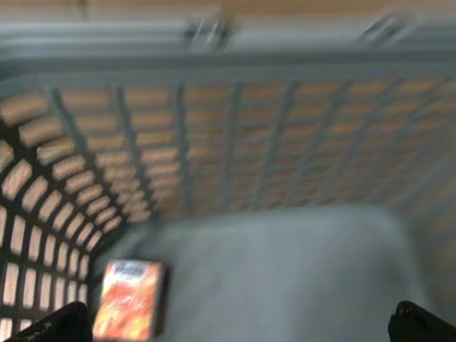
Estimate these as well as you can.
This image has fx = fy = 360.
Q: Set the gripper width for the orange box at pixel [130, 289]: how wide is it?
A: around 5 cm
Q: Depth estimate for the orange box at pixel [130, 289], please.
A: around 34 cm
